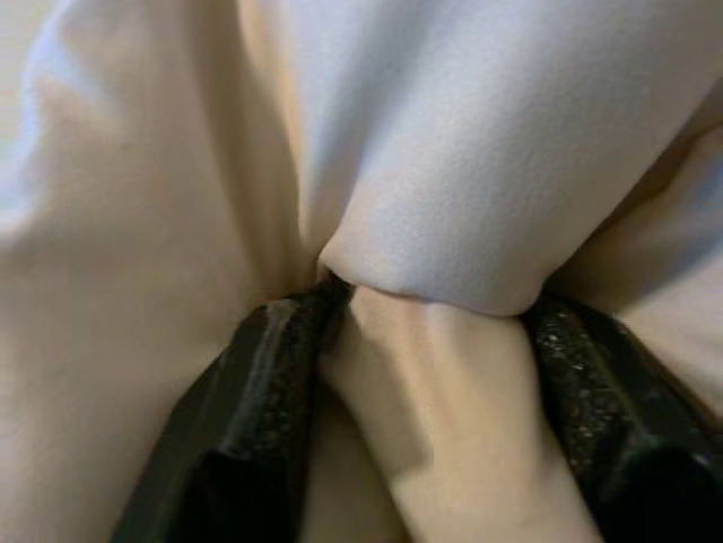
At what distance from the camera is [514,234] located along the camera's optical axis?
0.067m

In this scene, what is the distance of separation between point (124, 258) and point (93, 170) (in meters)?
0.016

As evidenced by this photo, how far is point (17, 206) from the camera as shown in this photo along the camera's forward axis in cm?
6.9

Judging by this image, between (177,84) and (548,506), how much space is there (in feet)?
0.296

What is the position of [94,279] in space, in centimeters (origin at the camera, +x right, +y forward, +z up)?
(-4.2, 7.1, -0.2)

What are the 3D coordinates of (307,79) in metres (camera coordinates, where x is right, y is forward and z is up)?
(-0.009, 0.076, 0.031)

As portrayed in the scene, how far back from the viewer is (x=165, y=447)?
58 millimetres

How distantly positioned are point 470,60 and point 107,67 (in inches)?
2.49

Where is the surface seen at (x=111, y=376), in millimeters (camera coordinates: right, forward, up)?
(-37, 67, -16)

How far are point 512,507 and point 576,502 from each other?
0.033 feet

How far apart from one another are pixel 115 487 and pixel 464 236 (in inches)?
2.37

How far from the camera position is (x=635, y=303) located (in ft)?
0.261

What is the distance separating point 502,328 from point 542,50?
0.043 metres

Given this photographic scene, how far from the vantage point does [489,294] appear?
0.246ft

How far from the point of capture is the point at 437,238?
7.0 cm

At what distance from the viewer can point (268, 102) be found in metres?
0.086

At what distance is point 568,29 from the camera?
55 millimetres

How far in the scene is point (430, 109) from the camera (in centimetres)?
6.5
